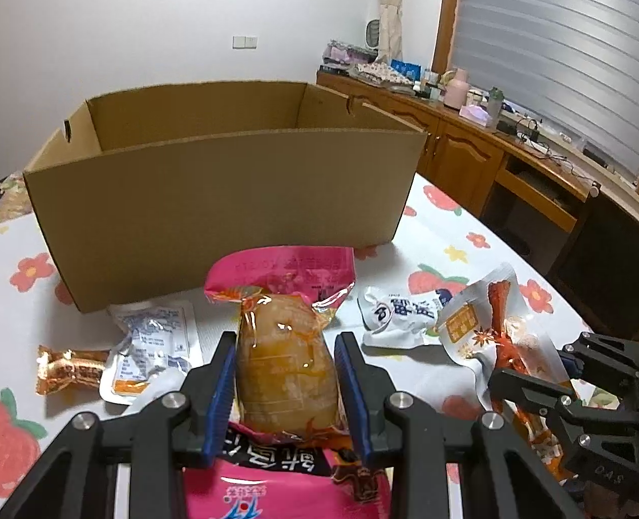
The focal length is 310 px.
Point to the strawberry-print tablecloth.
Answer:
[5, 432]

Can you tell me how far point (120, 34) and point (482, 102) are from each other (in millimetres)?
2111

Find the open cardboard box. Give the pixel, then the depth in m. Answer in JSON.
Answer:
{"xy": [222, 199], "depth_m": 0.192}

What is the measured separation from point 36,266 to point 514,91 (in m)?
2.032

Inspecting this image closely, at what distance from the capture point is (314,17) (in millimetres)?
1752

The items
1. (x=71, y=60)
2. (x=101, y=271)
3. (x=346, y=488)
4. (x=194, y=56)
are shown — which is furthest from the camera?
(x=194, y=56)

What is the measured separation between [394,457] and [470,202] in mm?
1506

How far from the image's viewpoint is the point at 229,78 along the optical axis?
177.7 cm

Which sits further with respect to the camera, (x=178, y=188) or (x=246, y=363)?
(x=178, y=188)

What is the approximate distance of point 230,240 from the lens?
219 millimetres

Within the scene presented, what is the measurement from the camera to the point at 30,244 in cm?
22.9

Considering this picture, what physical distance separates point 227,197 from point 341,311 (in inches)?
4.79

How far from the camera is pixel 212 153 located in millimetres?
166

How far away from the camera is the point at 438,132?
1395 mm

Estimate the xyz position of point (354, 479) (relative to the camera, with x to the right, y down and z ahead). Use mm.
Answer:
(13, 72, 83)

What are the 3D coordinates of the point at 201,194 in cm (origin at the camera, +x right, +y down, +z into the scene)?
(-7.3, -4.1, 18.1)

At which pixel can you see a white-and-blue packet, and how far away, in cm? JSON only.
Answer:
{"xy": [399, 318], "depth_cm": 22.2}

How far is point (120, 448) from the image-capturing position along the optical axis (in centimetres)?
5.6

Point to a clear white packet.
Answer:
[157,341]

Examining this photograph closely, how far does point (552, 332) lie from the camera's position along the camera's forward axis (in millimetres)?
258

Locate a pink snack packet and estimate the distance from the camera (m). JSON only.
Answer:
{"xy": [286, 356], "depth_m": 0.096}

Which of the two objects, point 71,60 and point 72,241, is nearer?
point 72,241

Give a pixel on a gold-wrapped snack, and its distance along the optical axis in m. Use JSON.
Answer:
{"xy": [71, 371], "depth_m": 0.132}
